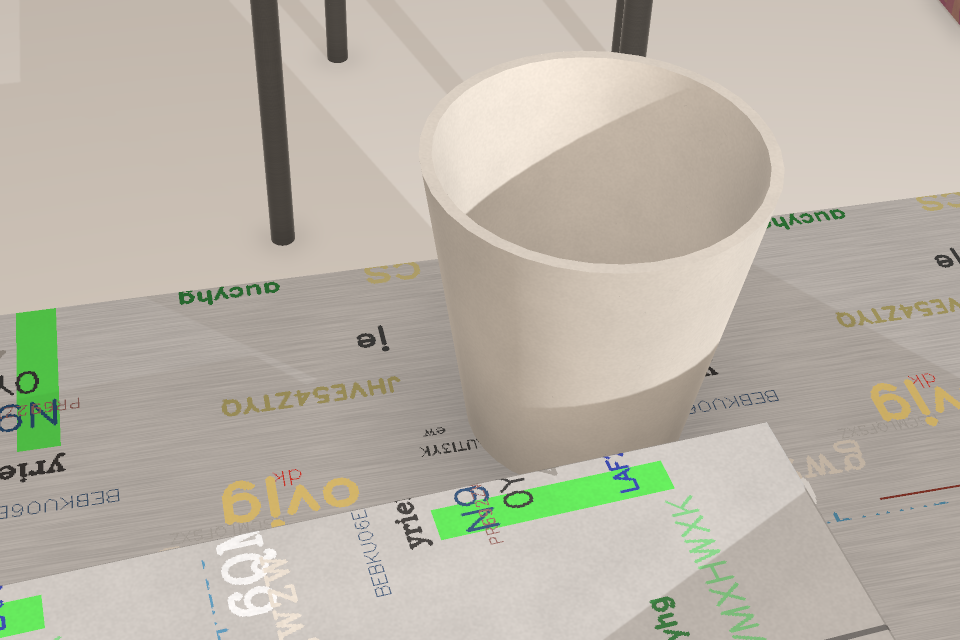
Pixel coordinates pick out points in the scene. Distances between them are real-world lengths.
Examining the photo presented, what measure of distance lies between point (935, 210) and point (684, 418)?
5.56 inches

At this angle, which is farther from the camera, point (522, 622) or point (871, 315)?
point (871, 315)

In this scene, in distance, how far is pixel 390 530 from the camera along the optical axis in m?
0.290

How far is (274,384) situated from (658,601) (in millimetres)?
164

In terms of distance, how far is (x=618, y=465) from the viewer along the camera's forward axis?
303 mm

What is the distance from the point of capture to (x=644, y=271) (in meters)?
0.321

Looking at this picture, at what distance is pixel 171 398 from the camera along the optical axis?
408 mm

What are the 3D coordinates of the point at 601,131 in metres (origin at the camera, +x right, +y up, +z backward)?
(0.032, 0.049, -0.392)

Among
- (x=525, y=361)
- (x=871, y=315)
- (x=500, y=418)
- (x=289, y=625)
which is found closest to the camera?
(x=289, y=625)

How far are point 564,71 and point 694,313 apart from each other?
3.10 inches

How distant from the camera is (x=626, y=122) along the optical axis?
1.276 feet

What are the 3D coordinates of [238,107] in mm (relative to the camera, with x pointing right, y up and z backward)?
(-312, 274, -1940)

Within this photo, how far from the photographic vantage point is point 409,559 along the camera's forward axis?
0.285 metres

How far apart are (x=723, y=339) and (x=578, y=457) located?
7.6 cm

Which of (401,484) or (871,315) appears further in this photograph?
(871,315)

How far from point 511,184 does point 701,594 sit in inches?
5.77

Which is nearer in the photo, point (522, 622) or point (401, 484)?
point (522, 622)

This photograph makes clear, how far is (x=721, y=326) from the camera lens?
0.360 meters

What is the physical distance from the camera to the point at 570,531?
0.291 metres

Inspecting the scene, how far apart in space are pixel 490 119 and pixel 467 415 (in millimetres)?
80

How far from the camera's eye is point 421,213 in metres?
1.794

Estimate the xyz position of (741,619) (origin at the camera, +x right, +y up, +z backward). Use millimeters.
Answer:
(48, -55, -277)

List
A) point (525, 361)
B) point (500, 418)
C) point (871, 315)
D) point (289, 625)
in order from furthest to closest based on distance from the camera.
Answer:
point (871, 315) > point (500, 418) > point (525, 361) > point (289, 625)
